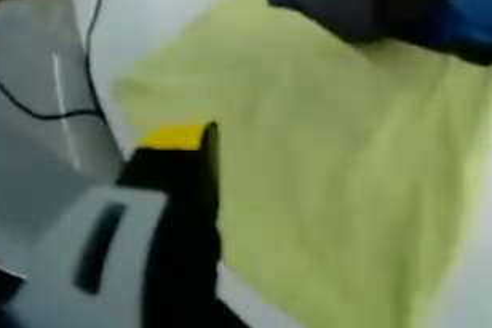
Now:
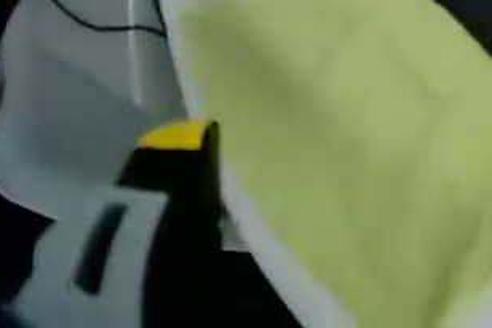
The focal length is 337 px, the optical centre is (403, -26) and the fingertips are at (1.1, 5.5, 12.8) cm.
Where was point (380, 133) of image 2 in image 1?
[312, 164]
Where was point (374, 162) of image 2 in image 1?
[310, 191]
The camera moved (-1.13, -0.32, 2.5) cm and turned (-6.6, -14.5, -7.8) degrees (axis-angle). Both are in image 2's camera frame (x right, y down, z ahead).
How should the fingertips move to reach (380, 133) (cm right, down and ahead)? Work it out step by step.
In image 1: (312, 164)
Lens distortion: too large to triangulate
Depth by eye ≈ 20.4 cm
Right of the camera ≈ -1.5 cm
Down from the camera ≈ 10.5 cm
Offset = (right, down, depth) - fingertips = (-1.5, 10.5, 20.4) - (1.1, 5.5, 12.8) = (-2.6, 5.0, 7.6) cm
Between the fingers? no
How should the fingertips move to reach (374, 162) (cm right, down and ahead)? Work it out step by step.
In image 1: (310, 191)
Lens distortion: too large to triangulate
Depth by eye ≈ 18.9 cm
Right of the camera ≈ -1.9 cm
Down from the camera ≈ 11.9 cm
Offset = (right, down, depth) - fingertips = (-1.9, 11.9, 18.9) - (1.1, 5.5, 12.8) = (-3.0, 6.4, 6.1) cm
Between the fingers? no
